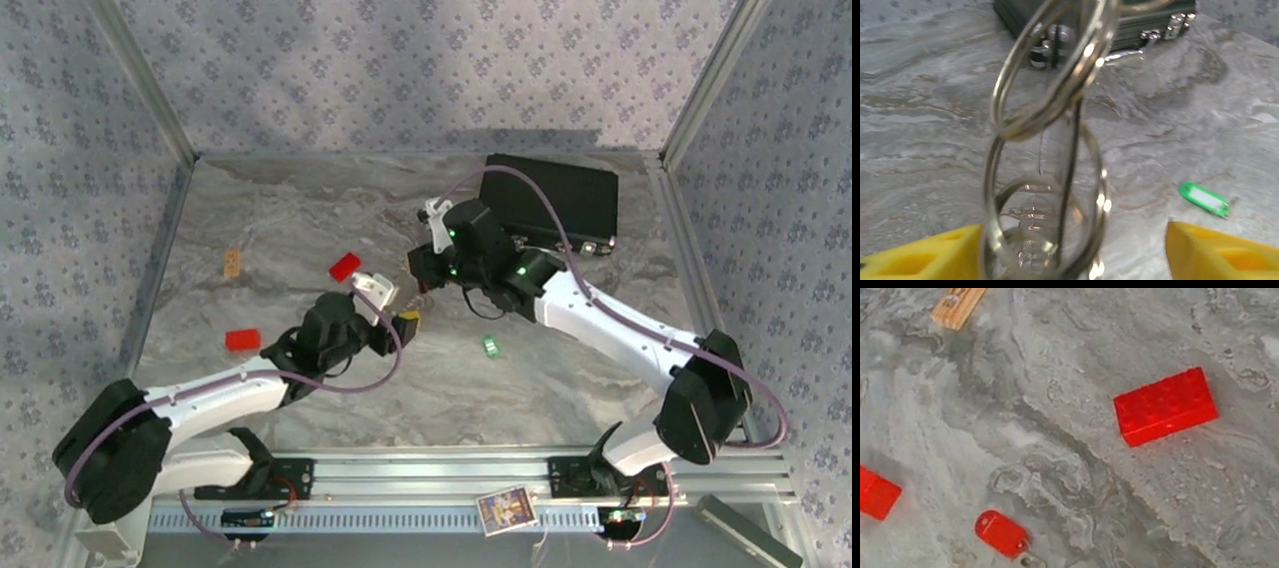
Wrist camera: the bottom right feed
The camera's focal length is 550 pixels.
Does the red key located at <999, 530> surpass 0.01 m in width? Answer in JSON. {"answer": true}
